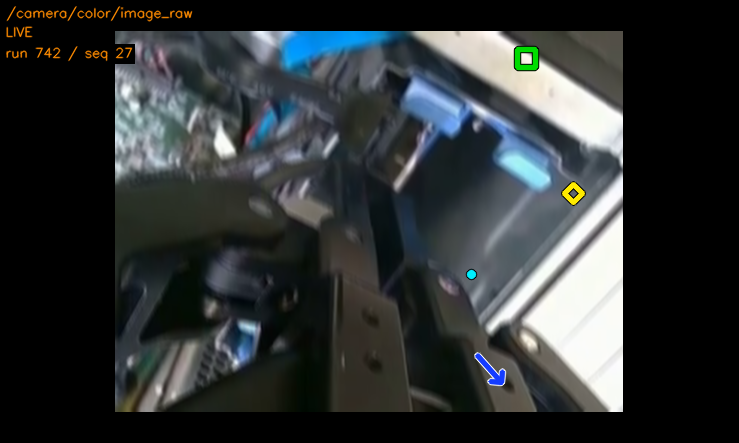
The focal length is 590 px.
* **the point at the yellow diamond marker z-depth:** 177 mm
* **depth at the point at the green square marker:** 142 mm
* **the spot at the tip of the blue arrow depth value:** 97 mm
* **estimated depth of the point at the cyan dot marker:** 214 mm
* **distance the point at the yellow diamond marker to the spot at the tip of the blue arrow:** 95 mm
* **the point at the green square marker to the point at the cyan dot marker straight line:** 92 mm
